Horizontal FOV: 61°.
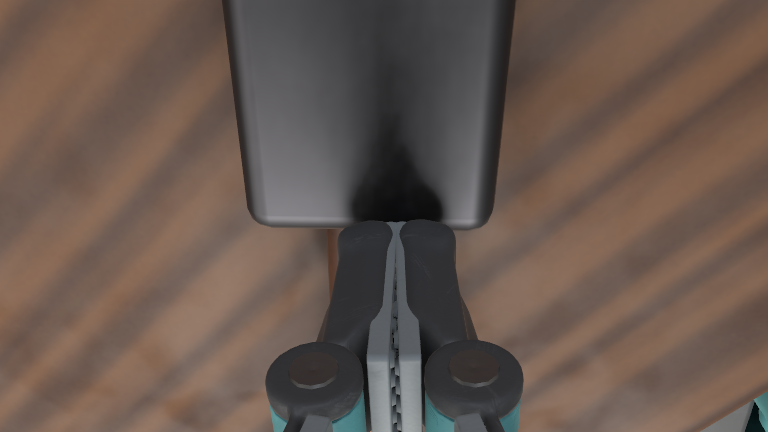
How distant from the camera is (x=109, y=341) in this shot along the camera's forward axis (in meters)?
0.213

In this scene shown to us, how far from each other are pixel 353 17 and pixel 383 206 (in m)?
0.041

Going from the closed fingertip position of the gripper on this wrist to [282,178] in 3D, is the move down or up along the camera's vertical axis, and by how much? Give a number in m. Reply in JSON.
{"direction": "up", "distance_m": 0.026}

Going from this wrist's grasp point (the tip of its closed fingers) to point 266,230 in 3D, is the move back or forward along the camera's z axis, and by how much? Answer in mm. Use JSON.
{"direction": "forward", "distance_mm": 56}

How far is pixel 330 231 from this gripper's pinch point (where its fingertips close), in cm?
3.5

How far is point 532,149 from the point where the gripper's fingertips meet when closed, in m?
0.067

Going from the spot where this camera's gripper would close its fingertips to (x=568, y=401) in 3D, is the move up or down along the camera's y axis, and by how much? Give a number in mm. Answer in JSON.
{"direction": "down", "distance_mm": 45}

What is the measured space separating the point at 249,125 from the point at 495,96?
0.050 metres

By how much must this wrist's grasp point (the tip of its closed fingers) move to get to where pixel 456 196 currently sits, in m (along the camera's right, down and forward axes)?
(0.013, -0.022, 0.004)

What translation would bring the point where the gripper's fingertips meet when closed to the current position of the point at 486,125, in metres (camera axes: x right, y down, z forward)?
(0.018, -0.036, -0.004)

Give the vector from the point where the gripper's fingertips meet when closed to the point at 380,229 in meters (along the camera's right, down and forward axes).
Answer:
(-0.004, -0.015, 0.000)

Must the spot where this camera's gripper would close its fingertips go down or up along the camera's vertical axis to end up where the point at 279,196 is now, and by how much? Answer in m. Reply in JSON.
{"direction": "up", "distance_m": 0.022}

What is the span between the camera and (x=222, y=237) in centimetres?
19.3

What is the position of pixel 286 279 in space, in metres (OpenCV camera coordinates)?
(-0.030, 0.019, 0.199)

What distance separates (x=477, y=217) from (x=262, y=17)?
0.061 metres

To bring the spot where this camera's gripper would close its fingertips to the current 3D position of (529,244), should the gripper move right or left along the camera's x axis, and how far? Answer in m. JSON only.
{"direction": "right", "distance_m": 0.040}

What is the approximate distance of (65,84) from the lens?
0.562ft

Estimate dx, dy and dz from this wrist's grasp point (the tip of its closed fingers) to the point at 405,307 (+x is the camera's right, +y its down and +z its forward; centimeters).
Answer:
(0.1, -0.2, -2.1)

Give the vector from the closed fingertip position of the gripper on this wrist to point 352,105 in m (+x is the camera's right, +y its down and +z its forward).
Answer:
(-0.009, -0.040, -0.006)

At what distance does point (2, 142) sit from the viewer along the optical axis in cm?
18.0
